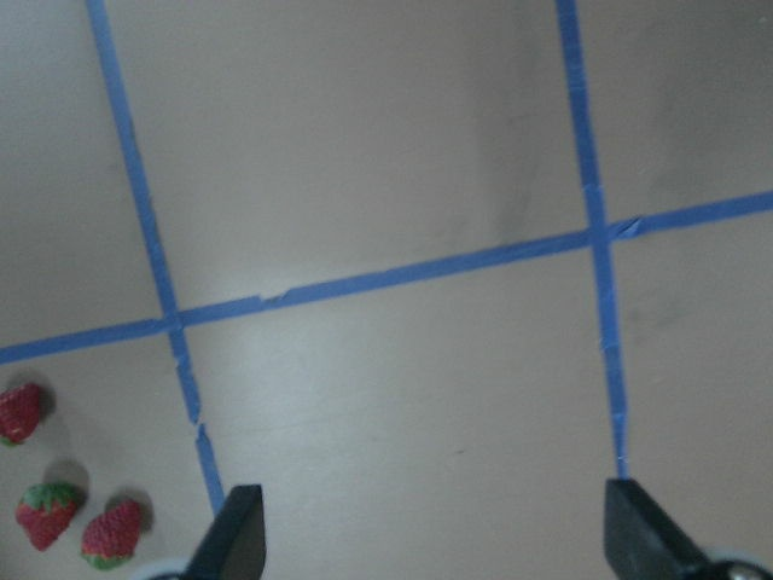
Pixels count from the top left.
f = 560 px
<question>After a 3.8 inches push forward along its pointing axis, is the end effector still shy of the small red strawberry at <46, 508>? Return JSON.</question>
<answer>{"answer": true}</answer>
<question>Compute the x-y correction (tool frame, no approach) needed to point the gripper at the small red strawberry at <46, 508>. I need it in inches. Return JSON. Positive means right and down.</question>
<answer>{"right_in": -8.4, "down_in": 3.4}</answer>
